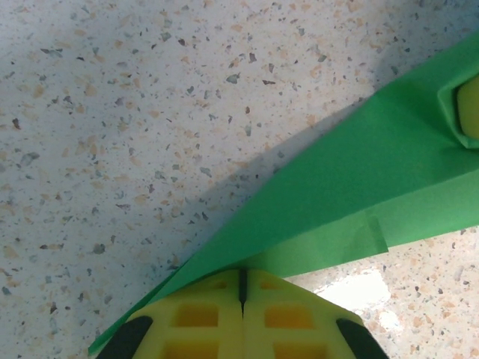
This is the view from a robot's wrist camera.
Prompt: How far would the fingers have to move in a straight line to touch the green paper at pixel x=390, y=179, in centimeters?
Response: Roughly 5.6 centimeters.

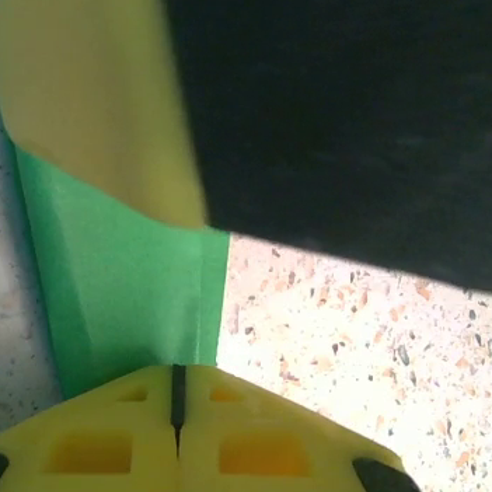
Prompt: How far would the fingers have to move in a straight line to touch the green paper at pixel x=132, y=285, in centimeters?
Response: Roughly 2.1 centimeters.

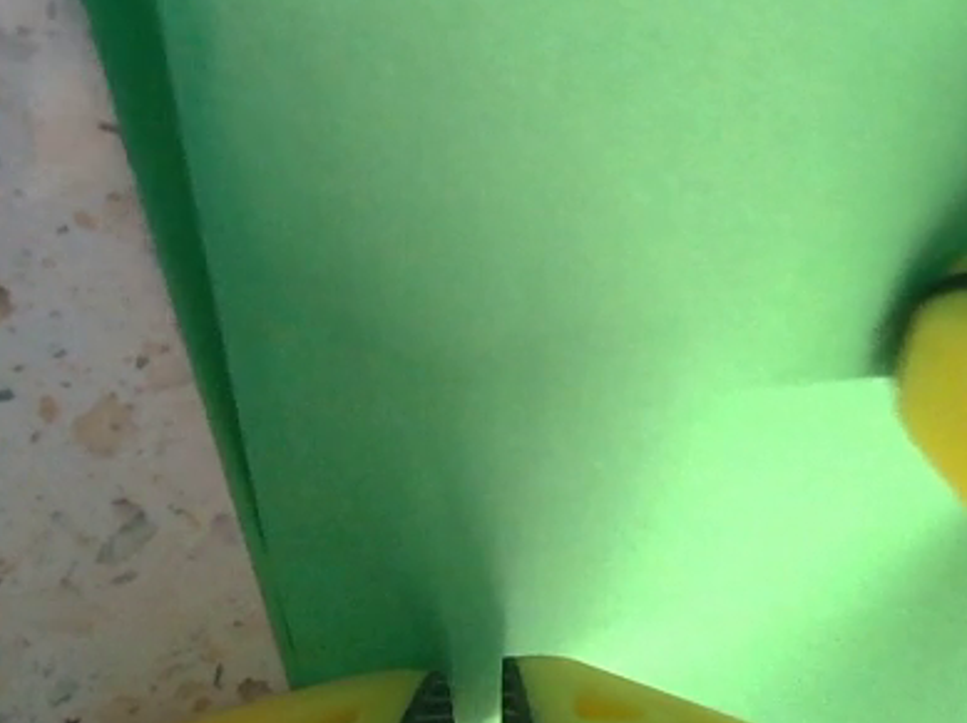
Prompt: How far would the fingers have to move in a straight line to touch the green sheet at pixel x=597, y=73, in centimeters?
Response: Roughly 5.9 centimeters.

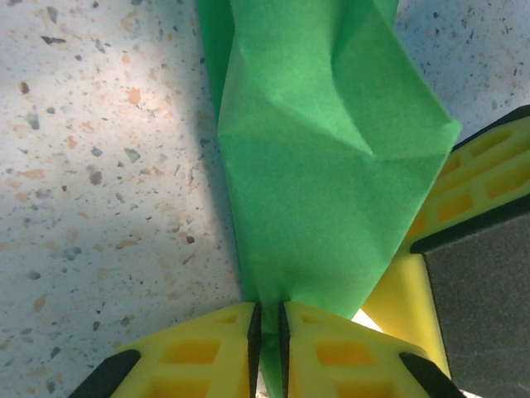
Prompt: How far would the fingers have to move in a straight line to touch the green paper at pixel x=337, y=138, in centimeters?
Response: Roughly 5.4 centimeters.

